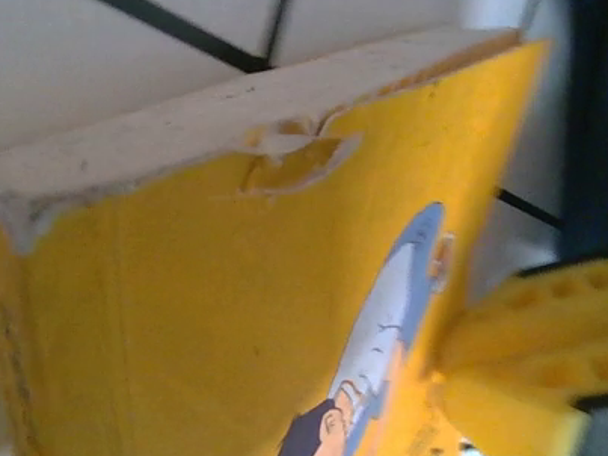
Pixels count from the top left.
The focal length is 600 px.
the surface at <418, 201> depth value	4.7 inches
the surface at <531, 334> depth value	6.7 inches
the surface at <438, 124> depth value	4.6 inches
